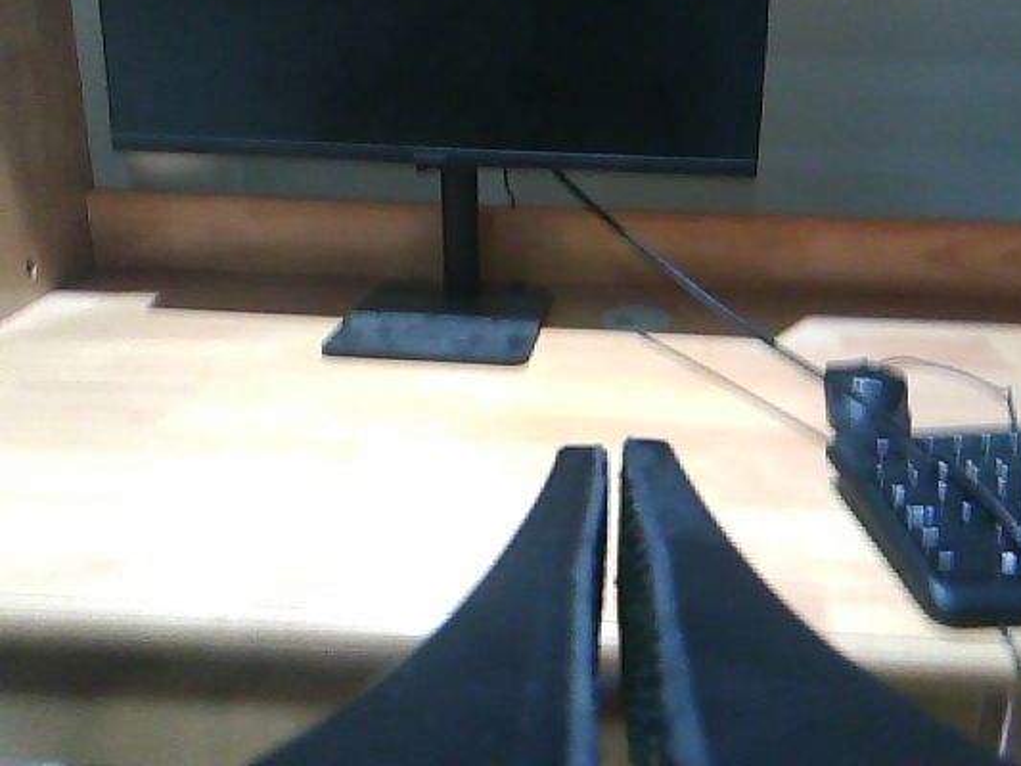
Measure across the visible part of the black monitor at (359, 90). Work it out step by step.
True size ≈ 54.9 cm
Endpoints: (110, 90), (761, 90)
Size in pixels = 761 - 110 = 651 px
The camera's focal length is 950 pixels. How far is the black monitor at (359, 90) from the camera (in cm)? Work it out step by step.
Distance = focal length · true size / size in pixels = 950 · 54.9 / 651 = 80.1 cm
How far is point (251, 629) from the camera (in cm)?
49.3
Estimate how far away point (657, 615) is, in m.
0.08
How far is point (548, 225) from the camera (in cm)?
100.0
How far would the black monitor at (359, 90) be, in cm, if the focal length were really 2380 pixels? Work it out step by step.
Distance = focal length · true size / size in pixels = 2380 · 54.9 / 651 = 200.7 cm
